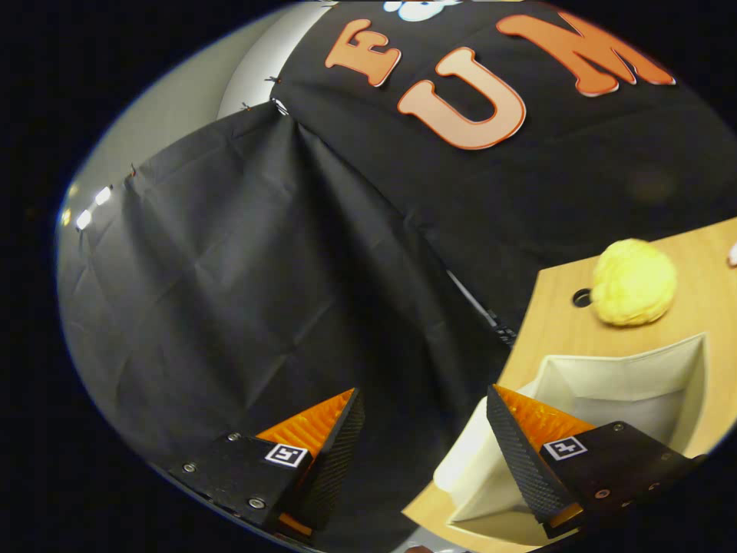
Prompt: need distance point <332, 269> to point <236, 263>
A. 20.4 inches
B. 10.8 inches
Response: B

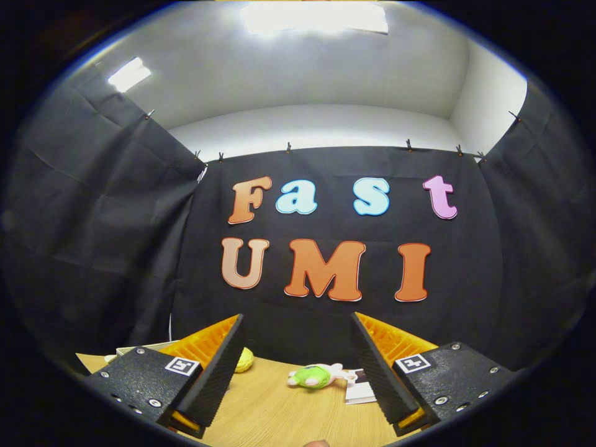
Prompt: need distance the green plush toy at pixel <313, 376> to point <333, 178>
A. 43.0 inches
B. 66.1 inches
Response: A

